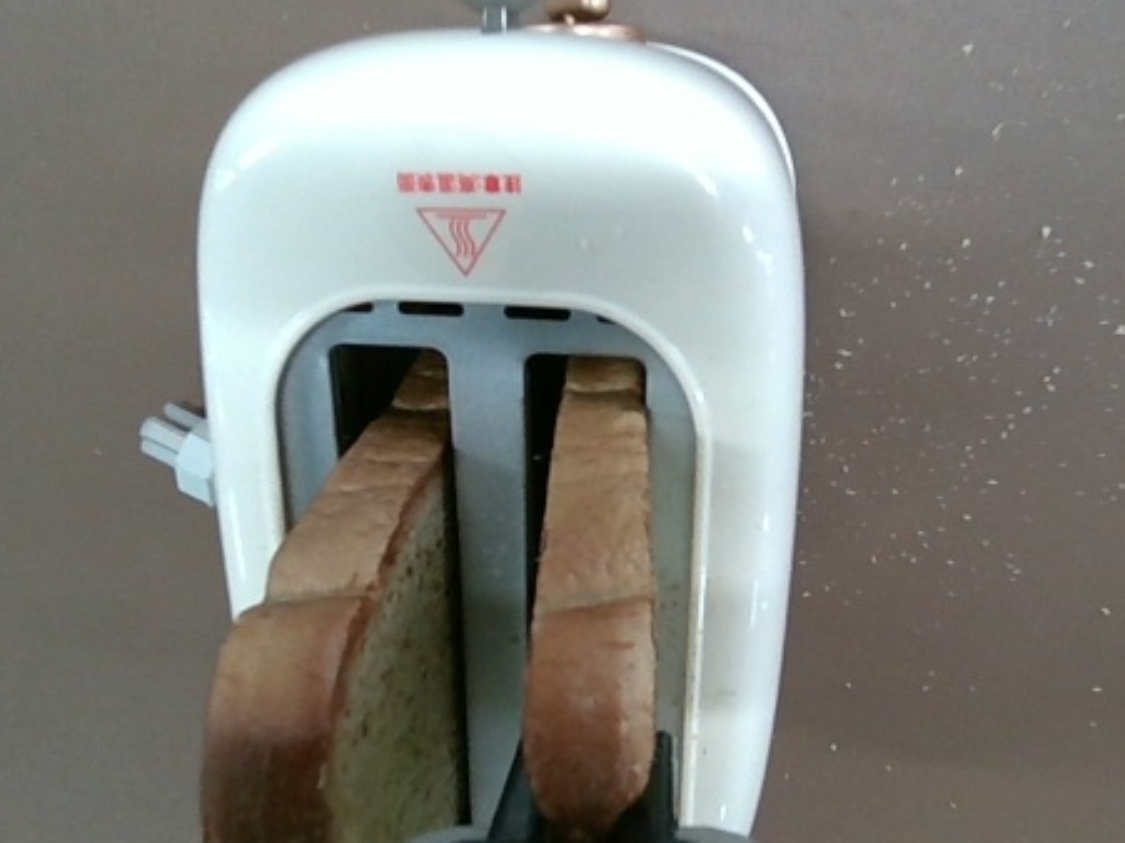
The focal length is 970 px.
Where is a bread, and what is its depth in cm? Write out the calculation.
Position in the image: (592, 654)
Edge pixels: (537, 598), (654, 598)
Apparent span = 654 - 537 = 117 px
Real span ≈ 1.8 cm
Distance = focal length · real span / apparent span = 970 · 1.8 / 117 = 14.9 cm
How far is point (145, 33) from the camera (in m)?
0.34
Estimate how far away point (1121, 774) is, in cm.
40.0
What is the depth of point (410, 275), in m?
0.19
